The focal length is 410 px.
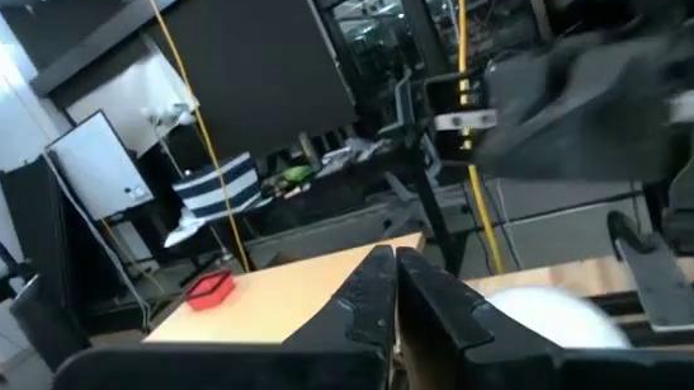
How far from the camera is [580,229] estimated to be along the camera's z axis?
2.043m

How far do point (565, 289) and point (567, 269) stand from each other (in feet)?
0.145

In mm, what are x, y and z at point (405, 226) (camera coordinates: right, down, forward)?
(391, 214, 2768)

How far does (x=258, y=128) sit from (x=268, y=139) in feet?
0.401

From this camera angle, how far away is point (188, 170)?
3.865 m

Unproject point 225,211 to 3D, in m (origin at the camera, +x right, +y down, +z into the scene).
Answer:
(-0.623, 0.085, 2.098)

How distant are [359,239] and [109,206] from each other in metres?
2.455

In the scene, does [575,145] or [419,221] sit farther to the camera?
[419,221]

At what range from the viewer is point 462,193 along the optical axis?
8.602 ft

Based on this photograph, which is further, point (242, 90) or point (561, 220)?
point (242, 90)

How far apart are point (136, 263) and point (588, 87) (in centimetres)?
442.3

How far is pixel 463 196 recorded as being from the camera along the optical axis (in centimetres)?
259.6

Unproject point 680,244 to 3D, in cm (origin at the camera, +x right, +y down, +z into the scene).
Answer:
(32.4, 4.8, 39.5)

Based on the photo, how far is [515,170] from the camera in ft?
0.505

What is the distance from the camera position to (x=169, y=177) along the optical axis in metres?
3.837

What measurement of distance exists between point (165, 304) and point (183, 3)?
251.8 cm

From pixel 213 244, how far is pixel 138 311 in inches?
33.56

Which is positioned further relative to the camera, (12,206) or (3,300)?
(12,206)

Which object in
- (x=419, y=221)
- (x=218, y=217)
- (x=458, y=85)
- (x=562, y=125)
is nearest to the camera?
(x=562, y=125)

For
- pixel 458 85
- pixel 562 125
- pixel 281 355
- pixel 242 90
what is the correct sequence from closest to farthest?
pixel 281 355, pixel 562 125, pixel 458 85, pixel 242 90

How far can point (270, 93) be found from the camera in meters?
3.399

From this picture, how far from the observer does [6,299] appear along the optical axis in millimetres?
2386

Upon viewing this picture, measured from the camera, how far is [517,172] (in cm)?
15.4
